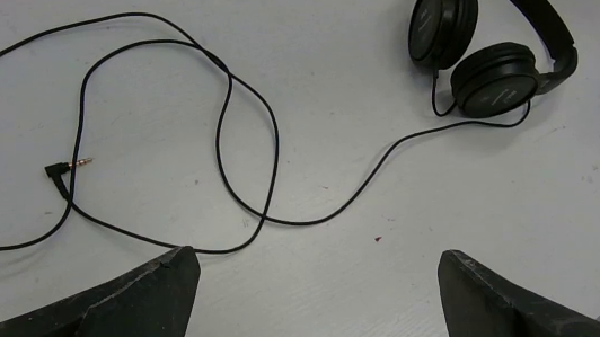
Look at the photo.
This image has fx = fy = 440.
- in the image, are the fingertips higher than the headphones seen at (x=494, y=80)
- No.
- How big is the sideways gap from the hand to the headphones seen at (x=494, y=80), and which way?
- 13 cm to the right or so.
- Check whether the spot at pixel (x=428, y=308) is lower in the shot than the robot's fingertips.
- Yes.
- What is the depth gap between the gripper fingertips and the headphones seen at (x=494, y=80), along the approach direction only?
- 21 cm ahead.
